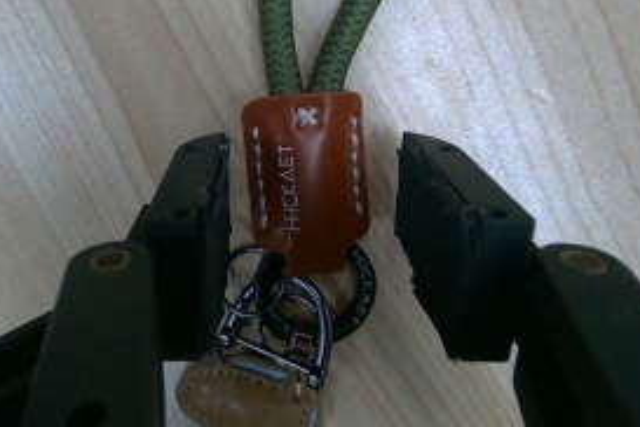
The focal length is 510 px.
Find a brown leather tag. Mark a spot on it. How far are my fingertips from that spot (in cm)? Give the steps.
Where the fingertips would meet: pixel (311, 174), depth ≈ 11.2 cm
Brown leather tag: pixel (303, 151), depth ≈ 10.4 cm
Ahead = object depth − fingertip depth = 10.4 − 11.2 = -0.8 cm
Right of the fingertips ≈ -0.2 cm
Down from the fingertips ≈ -0.5 cm
Total distance = √(ahead² + right² + down²) = √((-0.8)² + (-0.2)² + (-0.5)²) = 1.0 cm
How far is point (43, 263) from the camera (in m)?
0.122
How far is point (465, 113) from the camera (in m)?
0.114
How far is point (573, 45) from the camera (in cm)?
11.1
